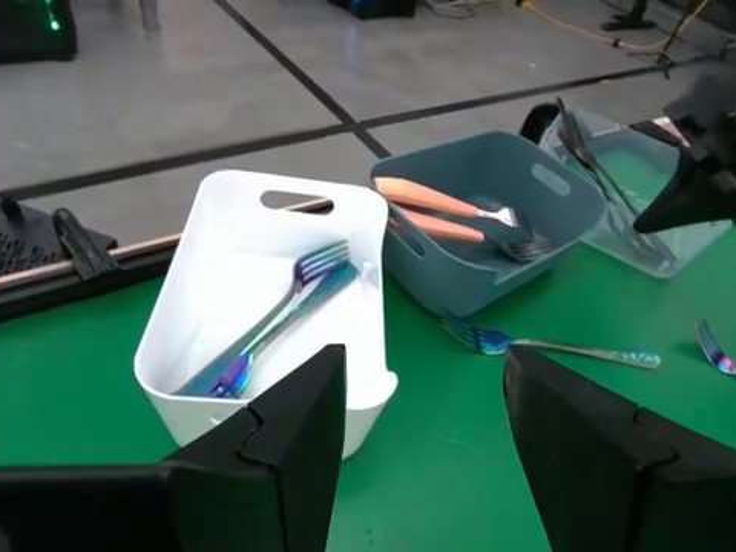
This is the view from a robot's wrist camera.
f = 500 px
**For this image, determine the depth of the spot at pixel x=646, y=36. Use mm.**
4001

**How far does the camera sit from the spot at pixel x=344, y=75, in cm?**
261

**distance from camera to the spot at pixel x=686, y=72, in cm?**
355

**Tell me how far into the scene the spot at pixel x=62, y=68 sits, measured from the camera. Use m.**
2.21

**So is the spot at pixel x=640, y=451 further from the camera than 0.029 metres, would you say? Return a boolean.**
True

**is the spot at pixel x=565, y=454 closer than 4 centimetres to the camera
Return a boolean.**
False

